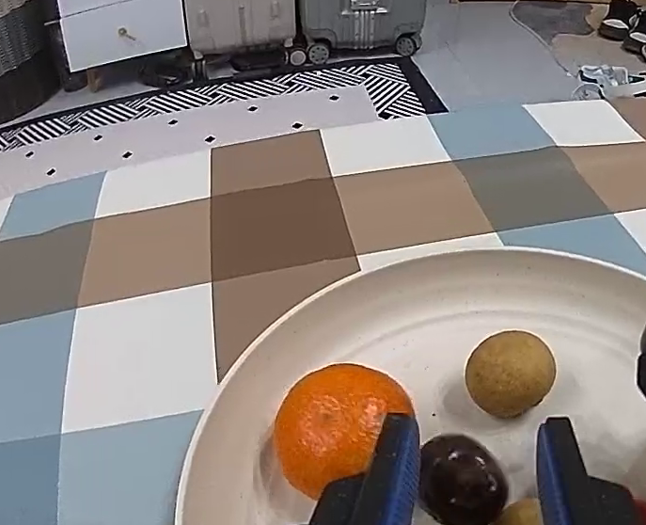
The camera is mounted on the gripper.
- what is distance between the plate at pixel (x=400, y=314) and the spot at (x=248, y=354)
Answer in m.
- 0.067 metres
- does the spot at (x=306, y=486) sit closer to the lens than the plate at pixel (x=400, y=314) does
- yes
- How much farther than the spot at (x=565, y=398) is the spot at (x=364, y=168) from the camera? Answer in m.
- 0.141 metres
- Please verify whether the lens is less than 0.19 metres from the spot at (x=500, y=297).
- no
- Which is closer to where the photo was taken from, the spot at (x=71, y=168) or the spot at (x=248, y=354)?
- the spot at (x=248, y=354)
